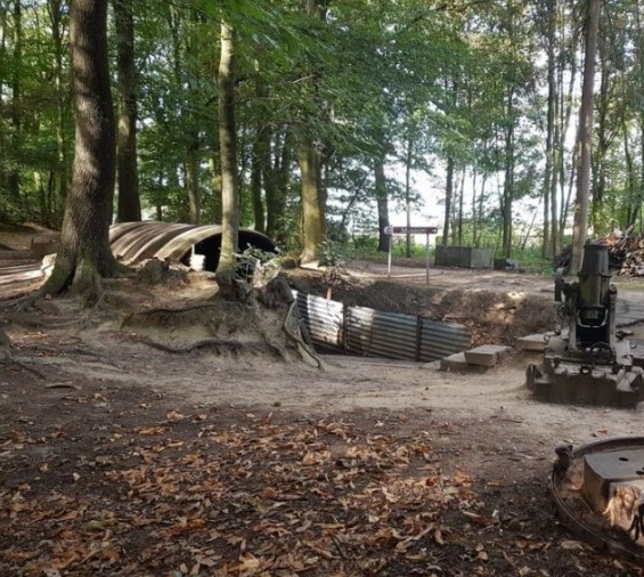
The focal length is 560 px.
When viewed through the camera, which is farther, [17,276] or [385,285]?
[385,285]

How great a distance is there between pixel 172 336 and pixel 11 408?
3.83 metres

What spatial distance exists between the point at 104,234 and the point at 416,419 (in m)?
7.13

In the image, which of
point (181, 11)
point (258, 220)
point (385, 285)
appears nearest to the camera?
point (181, 11)

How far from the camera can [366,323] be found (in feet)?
40.8

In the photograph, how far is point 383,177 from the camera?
81.9ft

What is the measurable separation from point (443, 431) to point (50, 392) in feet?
12.1

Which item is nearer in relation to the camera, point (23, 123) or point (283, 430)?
point (283, 430)

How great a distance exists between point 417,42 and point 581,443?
33.3 feet

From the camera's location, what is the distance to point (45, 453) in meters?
3.83

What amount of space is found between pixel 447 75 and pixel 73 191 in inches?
433

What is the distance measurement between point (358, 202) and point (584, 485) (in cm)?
2357

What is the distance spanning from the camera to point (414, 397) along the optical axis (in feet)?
20.6

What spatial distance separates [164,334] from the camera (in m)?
8.56

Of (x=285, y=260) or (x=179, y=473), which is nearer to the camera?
(x=179, y=473)

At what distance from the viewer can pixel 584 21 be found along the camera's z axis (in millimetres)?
13627

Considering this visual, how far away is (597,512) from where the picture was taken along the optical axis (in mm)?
2550

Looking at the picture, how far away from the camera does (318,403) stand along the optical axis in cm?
553

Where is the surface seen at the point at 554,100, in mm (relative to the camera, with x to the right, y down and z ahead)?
(11127, -8967, 26761)

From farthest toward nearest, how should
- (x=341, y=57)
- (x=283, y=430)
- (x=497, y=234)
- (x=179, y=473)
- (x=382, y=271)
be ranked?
(x=497, y=234)
(x=382, y=271)
(x=341, y=57)
(x=283, y=430)
(x=179, y=473)

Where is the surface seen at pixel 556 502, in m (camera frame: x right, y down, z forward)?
(1.15, 1.05, 2.71)

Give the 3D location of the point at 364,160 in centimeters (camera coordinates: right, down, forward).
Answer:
(168, -510, 2223)

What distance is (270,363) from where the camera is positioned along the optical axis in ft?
28.7
